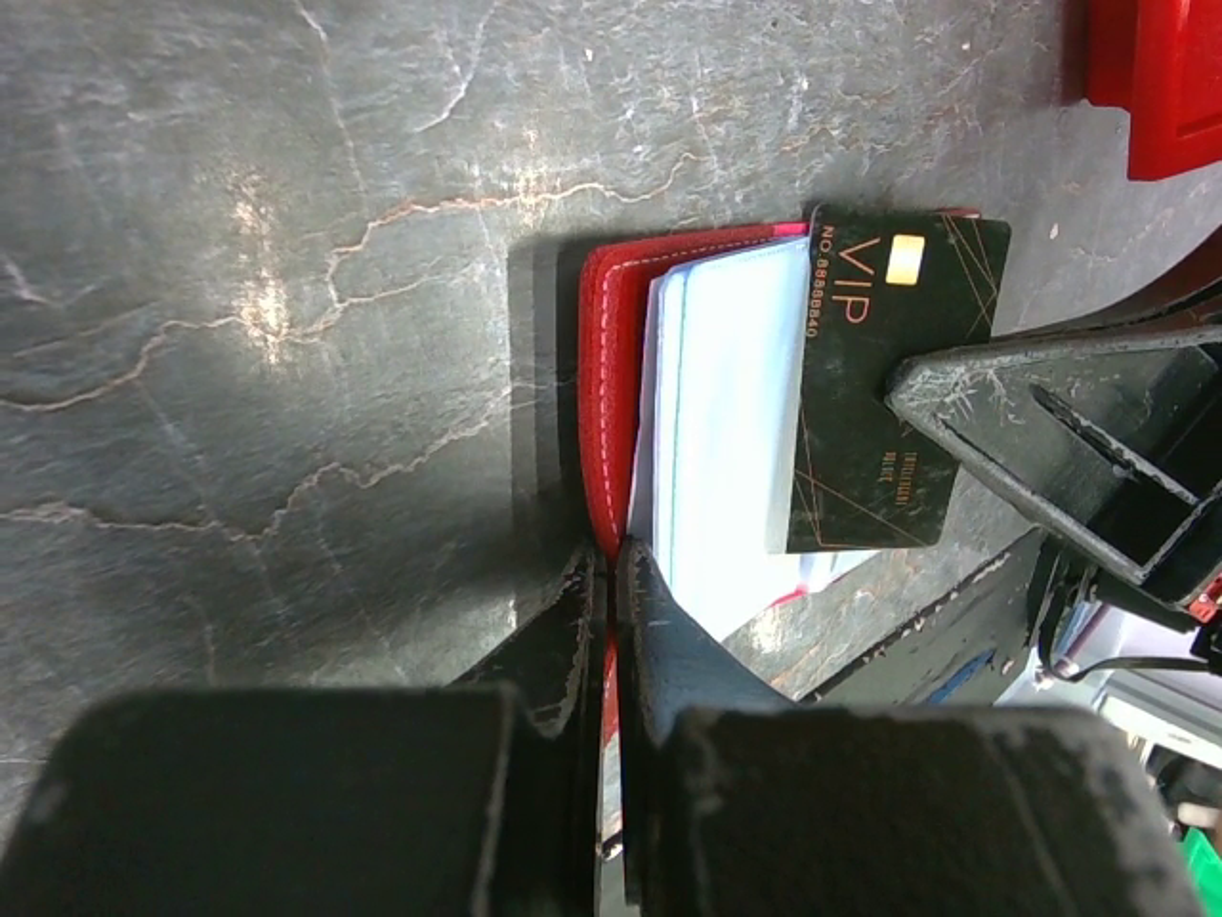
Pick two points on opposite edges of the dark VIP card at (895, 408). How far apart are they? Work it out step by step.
Real size: about 8.4 cm
Edge pixels: (885, 547), (911, 215)
Size in the image = sqrt((911 - 885)^2 + (547 - 215)^2) = 333 px
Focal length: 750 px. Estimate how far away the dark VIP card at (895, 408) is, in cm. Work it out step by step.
Distance from the camera = focal length * real size / size in the image = 750 * 8.4 / 333 = 18.9 cm
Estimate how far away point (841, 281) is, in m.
0.168
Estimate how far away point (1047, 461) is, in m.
0.189
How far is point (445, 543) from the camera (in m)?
0.127
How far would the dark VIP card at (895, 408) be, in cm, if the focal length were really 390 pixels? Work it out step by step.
Distance from the camera = focal length * real size / size in the image = 390 * 8.4 / 333 = 9.8 cm
